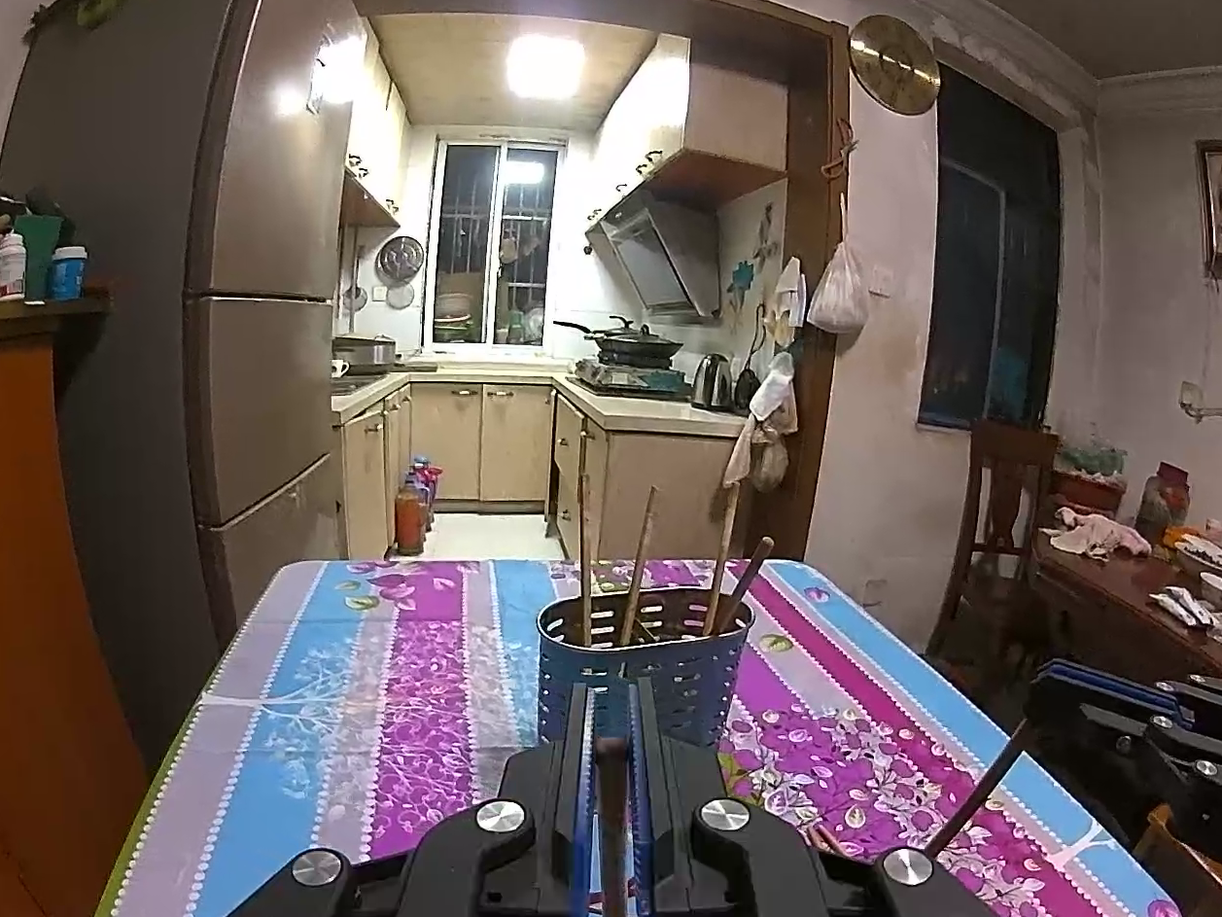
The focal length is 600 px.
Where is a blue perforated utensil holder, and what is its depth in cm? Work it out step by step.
Location: (693, 670)
Edges: (539, 662), (737, 668)
Apparent size = sqrt((737 - 539)**2 + (668 - 662)**2) = 198 px
Physical size ~ 13.5 cm
Depth = focal length * physical size / apparent size = 600 * 13.5 / 198 = 40.9 cm
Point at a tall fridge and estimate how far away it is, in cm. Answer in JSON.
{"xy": [180, 126], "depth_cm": 55.9}
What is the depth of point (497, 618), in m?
0.670
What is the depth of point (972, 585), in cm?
185.4
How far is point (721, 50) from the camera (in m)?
1.423
